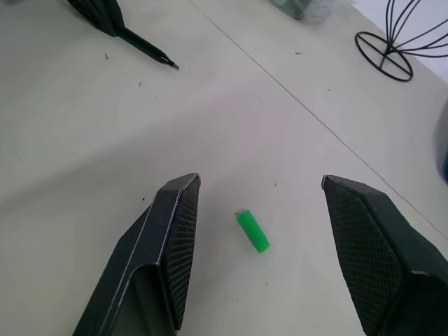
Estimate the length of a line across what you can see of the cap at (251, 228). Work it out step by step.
Physical size ≈ 3.7 cm
Edges: (239, 210), (266, 250)
Size in the image = √((266 - 239)² + (250 - 210)²) = 48 px
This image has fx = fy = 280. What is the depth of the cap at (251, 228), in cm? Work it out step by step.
Depth = focal length × physical size / size in the image = 280 × 3.7 / 48 = 21.6 cm
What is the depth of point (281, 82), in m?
0.35
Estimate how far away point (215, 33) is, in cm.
34.9
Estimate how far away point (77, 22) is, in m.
0.26
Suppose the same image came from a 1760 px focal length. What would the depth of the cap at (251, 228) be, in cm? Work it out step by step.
Depth = focal length × physical size / size in the image = 1760 × 3.7 / 48 = 135.7 cm
